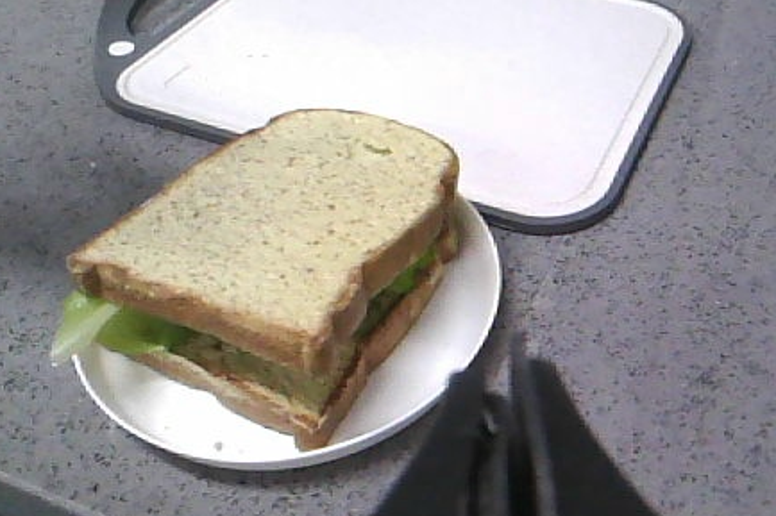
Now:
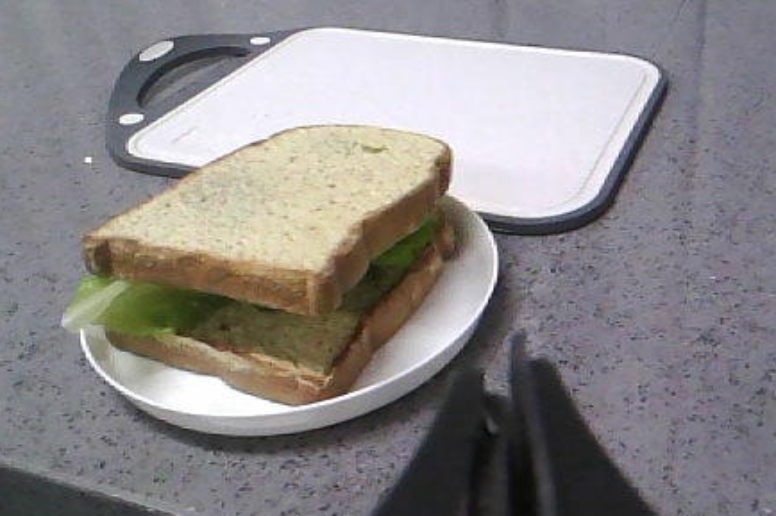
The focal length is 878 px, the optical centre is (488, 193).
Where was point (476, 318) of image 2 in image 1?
[476, 353]
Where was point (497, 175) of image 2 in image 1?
[504, 158]
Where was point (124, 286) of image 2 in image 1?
[114, 309]
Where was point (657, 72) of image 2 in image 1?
[680, 28]
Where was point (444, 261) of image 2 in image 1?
[444, 266]
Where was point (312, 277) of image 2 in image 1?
[307, 341]
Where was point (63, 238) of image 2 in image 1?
[52, 198]
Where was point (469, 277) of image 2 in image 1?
[470, 288]
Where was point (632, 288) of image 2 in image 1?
[634, 310]
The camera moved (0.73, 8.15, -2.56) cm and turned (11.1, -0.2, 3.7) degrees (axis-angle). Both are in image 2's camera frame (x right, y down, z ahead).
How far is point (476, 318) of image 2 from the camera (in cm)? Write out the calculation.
Match in image 1: (476, 353)
Lens distortion: small
Corrected for the turn = (476, 353) rotated by (-11.1, 0.2, -3.7) degrees = (495, 538)
Parallax in y = 538 - 318 = 220 px
Pixels from centre = 538 - 193 = 345 px
Depth = (focal length * move down - pixels from centre * move ahead) / parallax = (878 * 8.15 - 345 * (-2.56)) / 220 = (7155.7 - (-883.2)) / 220 = 8038.9 / 220 = 36.5 cm
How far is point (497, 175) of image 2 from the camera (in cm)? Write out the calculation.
Match in image 1: (504, 158)
Lens distortion: small
Corrected for the turn = (504, 158) rotated by (-11.1, 0.2, -3.7) degrees = (510, 328)
Parallax in y = 328 - 175 = 153 px
Pixels from centre = 328 - 193 = 135 px
Depth = (focal length * move down - pixels from centre * move ahead) / parallax = (878 * 8.15 - 135 * (-2.56)) / 153 = (7155.7 - (-345.6)) / 153 = 7501.3 / 153 = 49.0 cm
